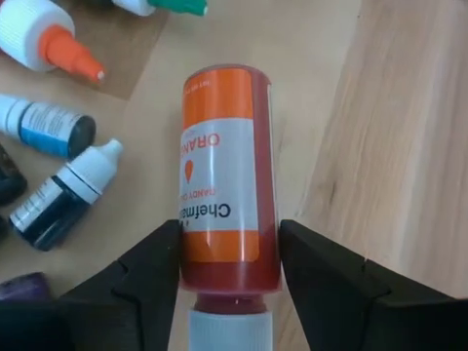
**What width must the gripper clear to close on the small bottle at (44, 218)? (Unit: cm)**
1.6 cm

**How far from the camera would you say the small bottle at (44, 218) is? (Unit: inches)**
4.3 in

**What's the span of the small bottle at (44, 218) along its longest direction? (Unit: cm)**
4.8 cm

